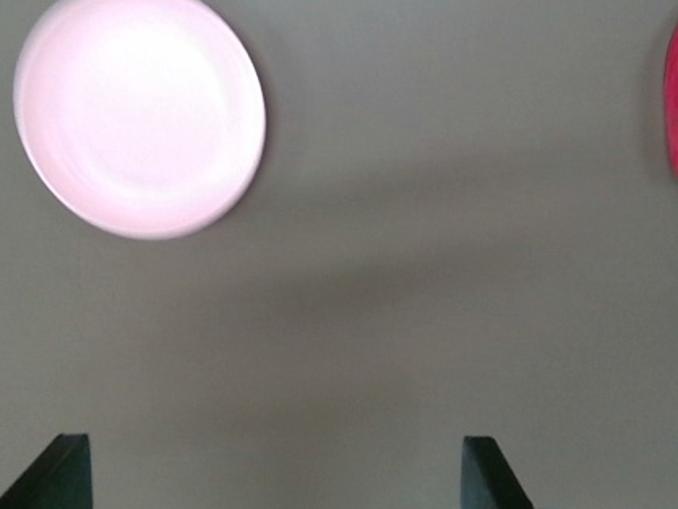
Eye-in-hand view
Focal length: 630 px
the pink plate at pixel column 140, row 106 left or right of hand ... left
